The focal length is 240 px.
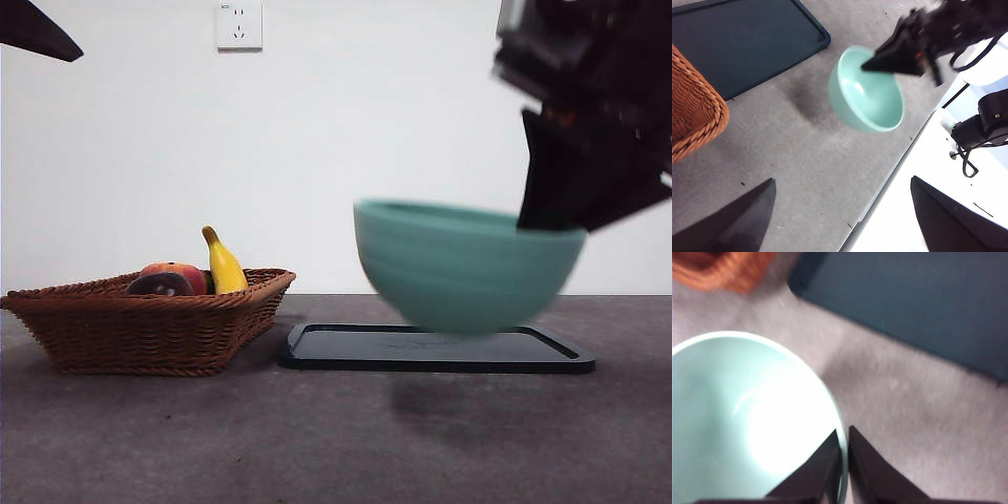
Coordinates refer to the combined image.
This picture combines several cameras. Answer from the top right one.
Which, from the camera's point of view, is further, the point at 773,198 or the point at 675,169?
the point at 675,169

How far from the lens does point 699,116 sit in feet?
0.922

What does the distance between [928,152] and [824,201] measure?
24.8 centimetres

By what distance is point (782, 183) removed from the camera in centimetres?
32.8

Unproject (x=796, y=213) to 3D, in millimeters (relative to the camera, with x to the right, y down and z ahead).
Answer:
(-64, 117, 320)

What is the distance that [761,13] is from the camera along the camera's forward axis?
43.4 cm

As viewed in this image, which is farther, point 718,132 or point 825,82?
point 825,82

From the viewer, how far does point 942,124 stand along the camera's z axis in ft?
1.787

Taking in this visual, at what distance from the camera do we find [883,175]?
411 mm

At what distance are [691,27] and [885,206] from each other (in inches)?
16.08

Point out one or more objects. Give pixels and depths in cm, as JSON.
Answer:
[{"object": "tray", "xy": [741, 42], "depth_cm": 38.7}, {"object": "bowl", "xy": [868, 96], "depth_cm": 39.4}]

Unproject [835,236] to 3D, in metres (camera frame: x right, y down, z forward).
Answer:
(-0.012, 0.152, 0.332)

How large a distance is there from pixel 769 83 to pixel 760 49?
0.214 ft

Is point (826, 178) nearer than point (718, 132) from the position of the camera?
No

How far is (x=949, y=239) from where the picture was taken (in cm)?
8.5

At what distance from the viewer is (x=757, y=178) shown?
12.46 inches

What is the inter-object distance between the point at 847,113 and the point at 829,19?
30.3cm

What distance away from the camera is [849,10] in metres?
0.569
